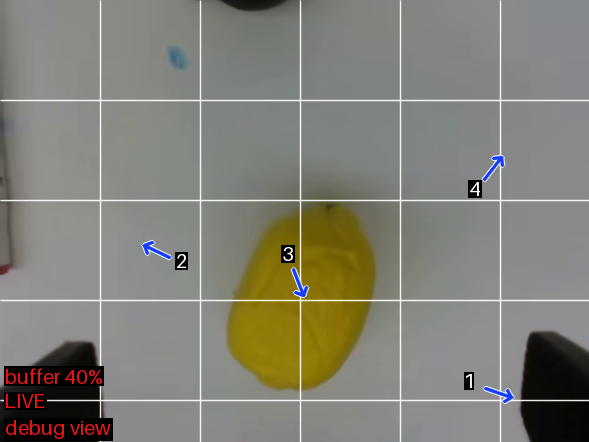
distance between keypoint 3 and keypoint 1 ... 5.7 inches
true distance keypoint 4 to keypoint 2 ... 7.4 inches
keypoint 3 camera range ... 9.2 inches
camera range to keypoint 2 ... 11.3 inches
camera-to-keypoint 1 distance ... 11.8 inches
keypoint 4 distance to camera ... 11.1 inches
